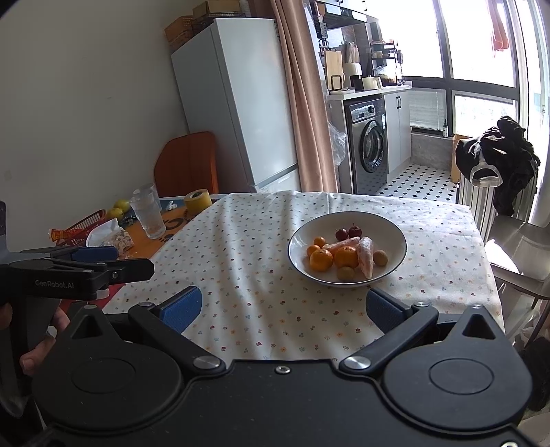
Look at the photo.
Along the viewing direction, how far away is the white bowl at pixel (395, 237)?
roughly 42.5 centimetres
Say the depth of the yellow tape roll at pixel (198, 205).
roughly 72.7 centimetres
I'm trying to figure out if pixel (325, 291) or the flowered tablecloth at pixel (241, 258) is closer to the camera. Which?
pixel (325, 291)
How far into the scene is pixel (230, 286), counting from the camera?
roughly 43.8 centimetres
